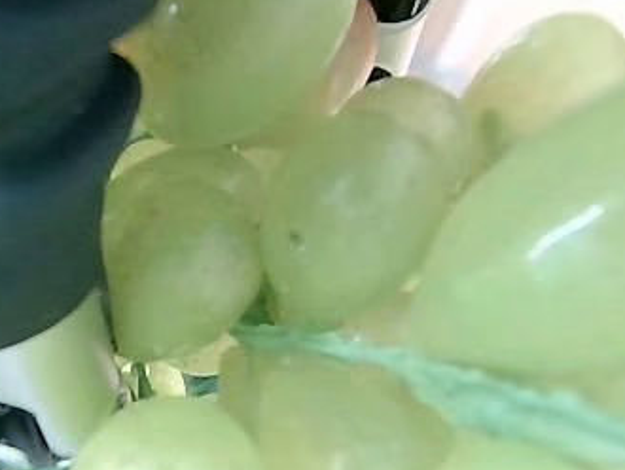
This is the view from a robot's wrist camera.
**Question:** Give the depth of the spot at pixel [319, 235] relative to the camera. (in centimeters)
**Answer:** 7.4

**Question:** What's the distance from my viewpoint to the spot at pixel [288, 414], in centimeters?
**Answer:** 7.6

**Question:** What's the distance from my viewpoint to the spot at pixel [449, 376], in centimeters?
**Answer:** 7.4

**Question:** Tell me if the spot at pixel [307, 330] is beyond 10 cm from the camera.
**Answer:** Nope.

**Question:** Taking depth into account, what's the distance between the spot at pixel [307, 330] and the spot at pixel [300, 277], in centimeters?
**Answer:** 0.9

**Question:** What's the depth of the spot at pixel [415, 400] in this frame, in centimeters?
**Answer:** 7.5

